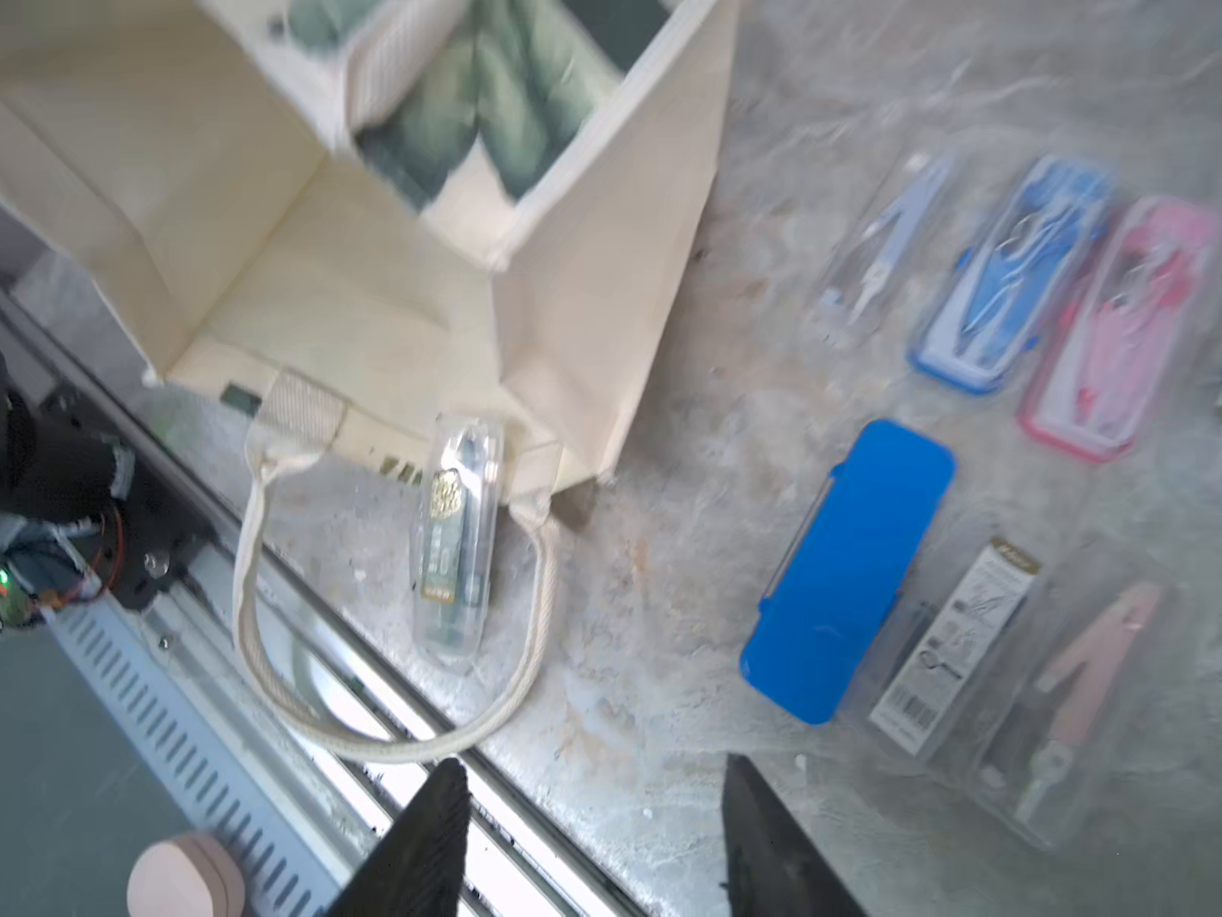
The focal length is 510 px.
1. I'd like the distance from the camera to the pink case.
11.2 inches
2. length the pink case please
6.4 inches
